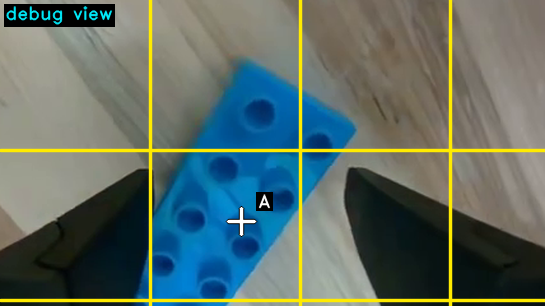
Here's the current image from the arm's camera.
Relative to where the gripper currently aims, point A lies 0.4cm left and 0.6cm down.
